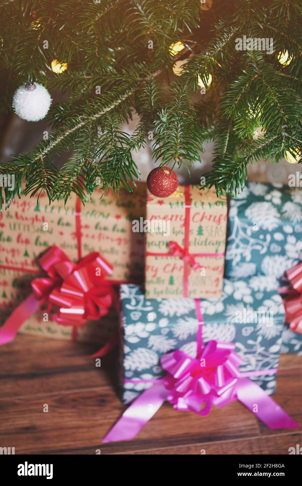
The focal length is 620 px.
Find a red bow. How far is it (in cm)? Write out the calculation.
Position in the image: (74, 287)
Endpoints: (39, 262), (108, 307)
Size in the image = √((108 − 39)² + (307 − 262)²) = 82 px
True size ≈ 15.5 cm
Depth = focal length × true size ÷ size in the image = 620 × 15.5 ÷ 82 = 117.2 cm
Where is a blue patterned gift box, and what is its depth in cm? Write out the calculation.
Position in the image: (181, 329)
Endpoints: (122, 341), (283, 317)
Size in the image = √((283 − 122)² + (341 − 317)²) = 163 px
True size ≈ 29.4 cm
Depth = focal length × true size ÷ size in the image = 620 × 29.4 ÷ 163 = 111.8 cm
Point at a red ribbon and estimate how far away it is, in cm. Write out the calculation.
Position in the image: (185, 249)
Endpoints: (184, 296), (185, 185)
Size in the image = √((185 − 184)² + (296 − 185)²) = 111 px
True size ≈ 19.5 cm
Depth = focal length × true size ÷ size in the image = 620 × 19.5 ÷ 111 = 108.9 cm
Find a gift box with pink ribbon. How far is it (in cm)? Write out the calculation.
Position in the image: (200, 353)
Endpoints: (122, 373), (280, 333)
Size in the image = √((280 − 122)² + (373 − 333)²) = 163 px
True size ≈ 29.4 cm
Depth = focal length × true size ÷ size in the image = 620 × 29.4 ÷ 163 = 111.8 cm
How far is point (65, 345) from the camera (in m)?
1.239
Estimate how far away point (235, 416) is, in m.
1.109
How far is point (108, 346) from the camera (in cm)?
119.5
